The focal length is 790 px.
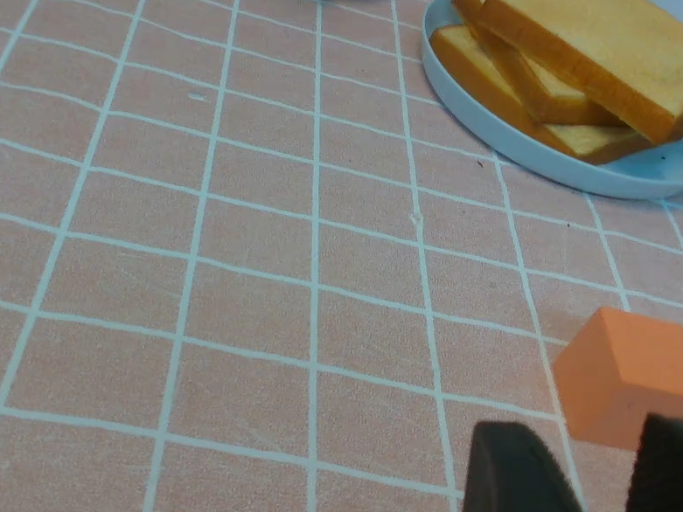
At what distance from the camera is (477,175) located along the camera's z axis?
0.452 metres

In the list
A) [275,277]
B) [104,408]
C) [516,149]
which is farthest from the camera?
[516,149]

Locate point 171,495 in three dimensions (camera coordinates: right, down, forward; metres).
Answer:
(-0.053, 0.075, 0.242)

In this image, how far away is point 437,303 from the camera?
36.5 centimetres

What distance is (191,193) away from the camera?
0.354 m

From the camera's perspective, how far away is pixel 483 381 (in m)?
0.339

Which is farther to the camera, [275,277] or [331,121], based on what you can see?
[331,121]

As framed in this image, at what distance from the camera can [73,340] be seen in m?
0.269

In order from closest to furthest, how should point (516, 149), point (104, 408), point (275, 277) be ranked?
point (104, 408) → point (275, 277) → point (516, 149)

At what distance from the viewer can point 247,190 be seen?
14.62 inches

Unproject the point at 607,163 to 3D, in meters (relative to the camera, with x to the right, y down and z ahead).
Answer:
(0.147, -0.051, 0.455)

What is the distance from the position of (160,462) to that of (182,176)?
153 mm

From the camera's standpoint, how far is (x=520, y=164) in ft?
1.441

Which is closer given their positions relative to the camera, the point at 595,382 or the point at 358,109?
the point at 595,382

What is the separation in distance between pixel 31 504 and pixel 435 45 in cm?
36.0

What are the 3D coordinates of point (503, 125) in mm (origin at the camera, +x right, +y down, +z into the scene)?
(84, -68, 423)

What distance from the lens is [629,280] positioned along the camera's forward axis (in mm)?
417

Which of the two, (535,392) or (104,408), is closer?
(104,408)

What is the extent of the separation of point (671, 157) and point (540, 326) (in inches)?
6.51

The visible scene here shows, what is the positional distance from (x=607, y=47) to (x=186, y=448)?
1.005 feet

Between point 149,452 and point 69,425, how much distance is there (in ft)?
0.087

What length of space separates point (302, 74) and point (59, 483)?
30.2cm

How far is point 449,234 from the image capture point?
1.343ft
